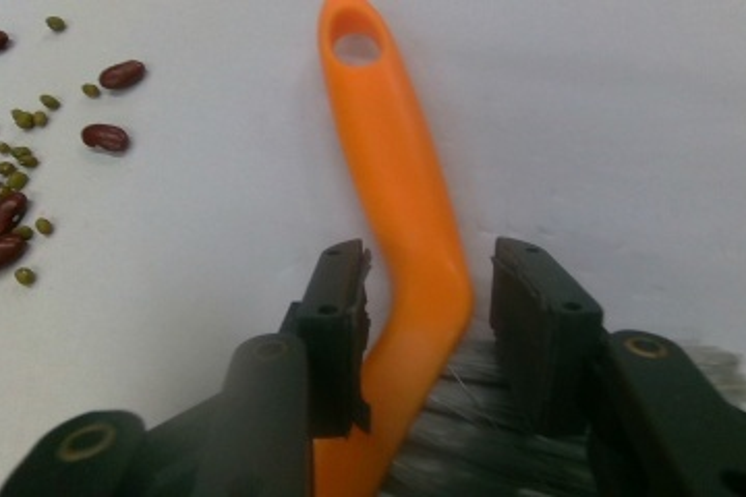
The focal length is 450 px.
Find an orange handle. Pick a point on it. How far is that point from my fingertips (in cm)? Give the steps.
Where the fingertips would meet: pixel (424, 273), depth ≈ 11.2 cm
Orange handle: pixel (378, 117), depth ≈ 10.4 cm
Forward = object depth - fingertip depth = 10.4 - 11.2 = -0.8 cm
Right of the fingertips ≈ -1.1 cm
Down from the fingertips ≈ -3.7 cm
Straight-line distance = √(forward² + right² + down²) = √((-0.8)² + (-1.1)² + (-3.7)²) = 3.9 cm
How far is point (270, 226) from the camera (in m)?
0.130
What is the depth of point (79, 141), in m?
0.147
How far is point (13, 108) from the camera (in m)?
0.154
